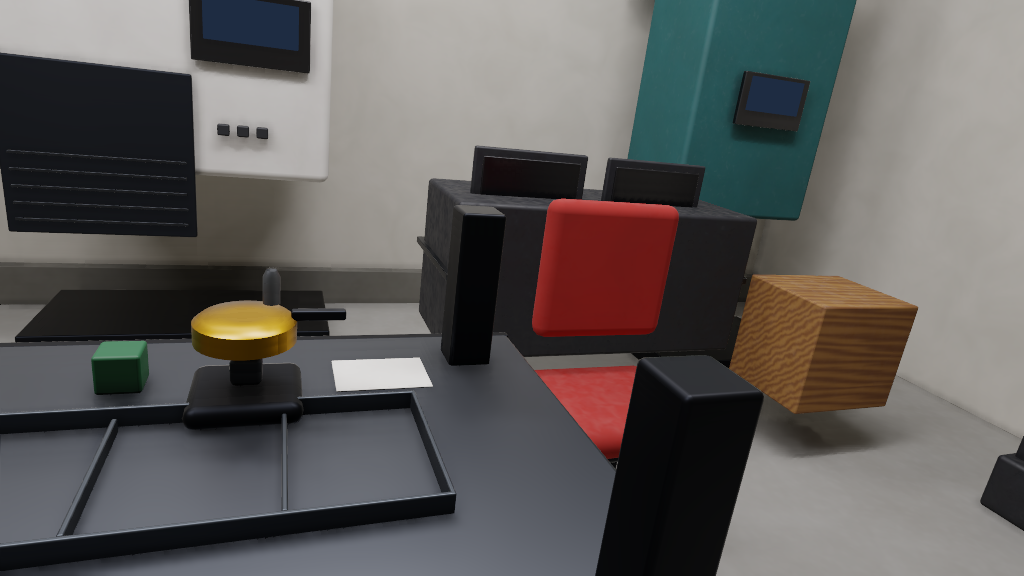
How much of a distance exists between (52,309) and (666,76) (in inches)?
137.19

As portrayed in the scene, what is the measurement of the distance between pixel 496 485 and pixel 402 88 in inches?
129.19

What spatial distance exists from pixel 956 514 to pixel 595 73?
3134 mm

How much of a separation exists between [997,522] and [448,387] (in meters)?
2.609

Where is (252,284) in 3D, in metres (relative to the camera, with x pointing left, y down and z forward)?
(1.589, -0.021, 3.767)

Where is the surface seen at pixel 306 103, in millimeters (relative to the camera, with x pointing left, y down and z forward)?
(948, -852, 2839)

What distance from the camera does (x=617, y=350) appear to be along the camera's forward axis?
8.989ft

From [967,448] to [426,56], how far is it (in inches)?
143.60

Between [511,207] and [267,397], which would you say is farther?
[511,207]

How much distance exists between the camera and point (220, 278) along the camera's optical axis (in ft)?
12.120

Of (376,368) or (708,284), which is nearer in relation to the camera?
(376,368)

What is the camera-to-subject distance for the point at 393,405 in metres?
1.090

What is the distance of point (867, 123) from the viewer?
4157 mm

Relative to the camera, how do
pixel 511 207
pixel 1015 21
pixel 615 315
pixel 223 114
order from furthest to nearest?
pixel 1015 21 → pixel 223 114 → pixel 511 207 → pixel 615 315

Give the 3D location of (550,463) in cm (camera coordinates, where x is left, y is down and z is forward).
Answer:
(-6.2, 28.2, 99.0)

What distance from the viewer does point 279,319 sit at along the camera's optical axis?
3.308 ft

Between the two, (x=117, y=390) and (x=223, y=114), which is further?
(x=223, y=114)

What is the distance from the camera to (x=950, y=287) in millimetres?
3637

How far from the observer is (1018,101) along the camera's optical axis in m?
3.306

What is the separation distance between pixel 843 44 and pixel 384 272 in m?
3.064

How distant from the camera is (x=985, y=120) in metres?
3.461

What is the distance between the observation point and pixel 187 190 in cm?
276.6

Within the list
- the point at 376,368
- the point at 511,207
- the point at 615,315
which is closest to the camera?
the point at 376,368
